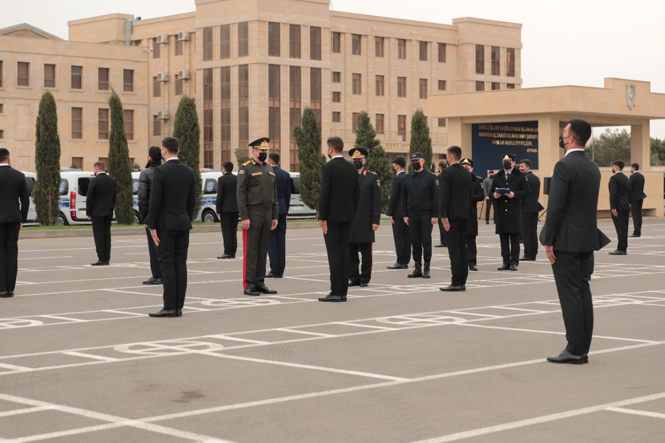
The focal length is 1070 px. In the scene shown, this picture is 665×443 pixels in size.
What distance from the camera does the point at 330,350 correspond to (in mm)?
9391

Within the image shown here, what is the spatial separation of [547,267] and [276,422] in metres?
13.0

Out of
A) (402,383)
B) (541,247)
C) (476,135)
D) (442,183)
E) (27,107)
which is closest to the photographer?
(402,383)

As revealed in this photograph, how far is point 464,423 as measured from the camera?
21.2 ft

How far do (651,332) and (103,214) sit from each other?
11.9 meters

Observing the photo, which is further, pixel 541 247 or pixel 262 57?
pixel 262 57

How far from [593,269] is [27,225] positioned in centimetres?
2449

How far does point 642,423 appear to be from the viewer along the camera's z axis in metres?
6.49

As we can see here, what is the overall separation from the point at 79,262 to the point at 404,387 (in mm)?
14128

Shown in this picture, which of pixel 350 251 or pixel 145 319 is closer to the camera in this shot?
pixel 145 319

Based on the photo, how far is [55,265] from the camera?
65.3ft

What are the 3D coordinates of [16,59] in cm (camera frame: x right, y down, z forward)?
(-2151, -1101, 7281)

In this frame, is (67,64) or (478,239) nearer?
(478,239)

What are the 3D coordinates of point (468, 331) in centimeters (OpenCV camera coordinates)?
(135, 109, 1064)

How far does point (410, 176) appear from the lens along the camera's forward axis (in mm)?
17266

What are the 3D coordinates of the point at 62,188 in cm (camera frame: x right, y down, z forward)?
(-943, -116, 3725)

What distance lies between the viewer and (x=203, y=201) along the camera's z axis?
3988 cm

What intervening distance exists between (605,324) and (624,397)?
399 centimetres

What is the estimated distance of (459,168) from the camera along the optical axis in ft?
49.9

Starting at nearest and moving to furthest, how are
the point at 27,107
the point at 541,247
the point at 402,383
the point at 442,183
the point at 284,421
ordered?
the point at 284,421 < the point at 402,383 < the point at 442,183 < the point at 541,247 < the point at 27,107

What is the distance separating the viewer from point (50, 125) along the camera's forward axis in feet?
121

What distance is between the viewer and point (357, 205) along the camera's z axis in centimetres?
1548

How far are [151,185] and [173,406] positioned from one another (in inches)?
260
